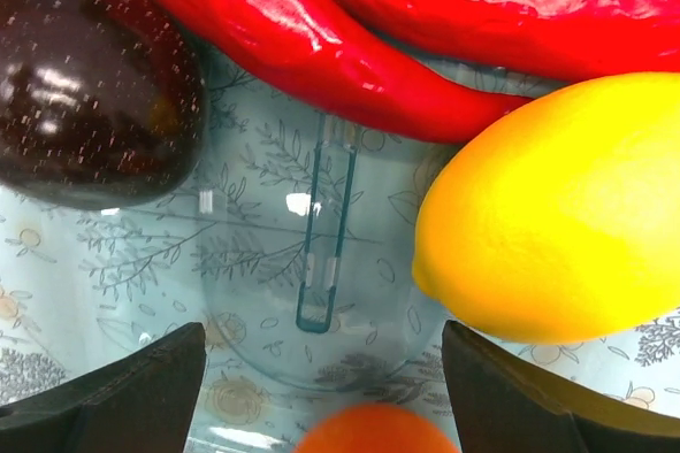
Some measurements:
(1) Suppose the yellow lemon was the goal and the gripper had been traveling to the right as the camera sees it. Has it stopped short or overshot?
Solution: Stopped short.
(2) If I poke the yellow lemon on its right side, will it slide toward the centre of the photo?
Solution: Yes.
